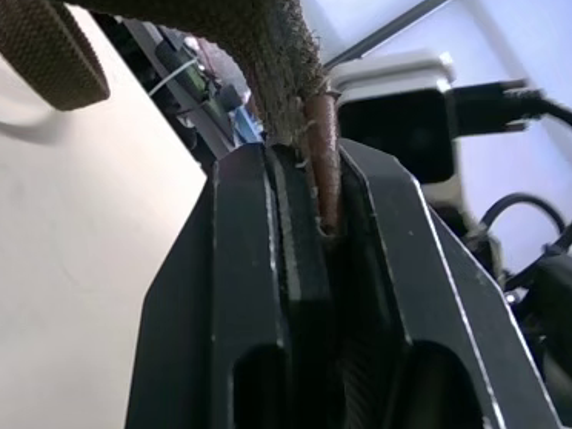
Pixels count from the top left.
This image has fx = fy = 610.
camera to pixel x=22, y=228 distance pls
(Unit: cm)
24.3 cm
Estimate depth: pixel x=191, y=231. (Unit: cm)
6.8 cm
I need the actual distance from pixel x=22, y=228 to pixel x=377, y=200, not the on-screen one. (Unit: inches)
8.3 in
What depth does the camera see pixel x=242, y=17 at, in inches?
3.1 in
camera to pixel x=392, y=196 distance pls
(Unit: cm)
7.0 cm
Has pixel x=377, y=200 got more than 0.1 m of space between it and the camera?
no
